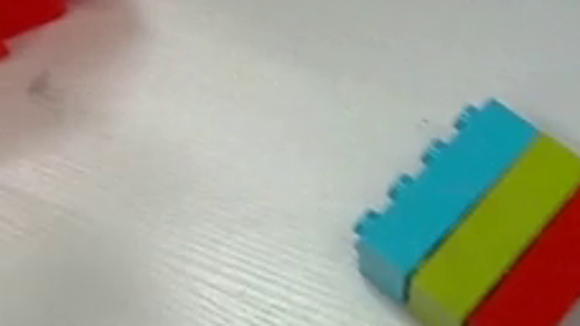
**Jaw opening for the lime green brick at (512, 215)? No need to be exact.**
Roughly 2 centimeters

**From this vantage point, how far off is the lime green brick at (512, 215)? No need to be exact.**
Roughly 30 centimeters

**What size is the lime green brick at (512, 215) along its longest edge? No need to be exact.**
Roughly 7 centimeters

